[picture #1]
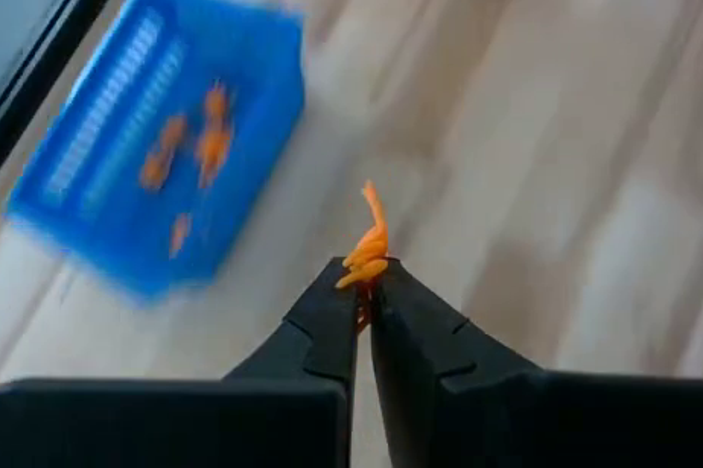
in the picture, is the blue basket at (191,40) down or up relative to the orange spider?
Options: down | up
up
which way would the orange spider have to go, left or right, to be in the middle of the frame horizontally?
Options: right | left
right
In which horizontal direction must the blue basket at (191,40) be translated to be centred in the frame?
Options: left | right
right
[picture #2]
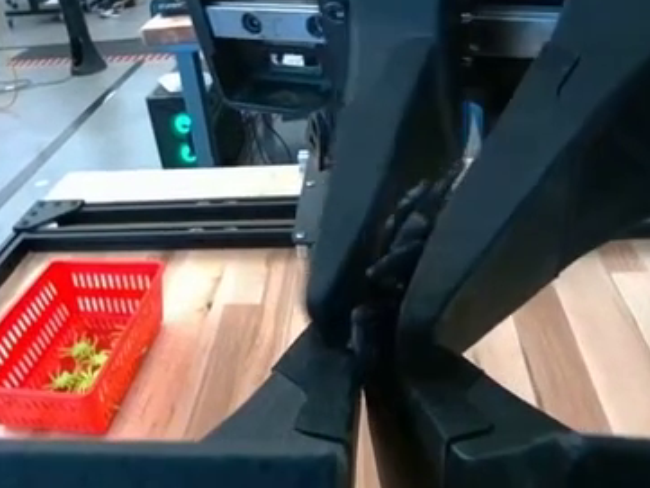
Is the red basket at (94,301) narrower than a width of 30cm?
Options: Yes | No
Yes
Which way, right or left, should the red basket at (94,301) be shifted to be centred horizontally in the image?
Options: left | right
right
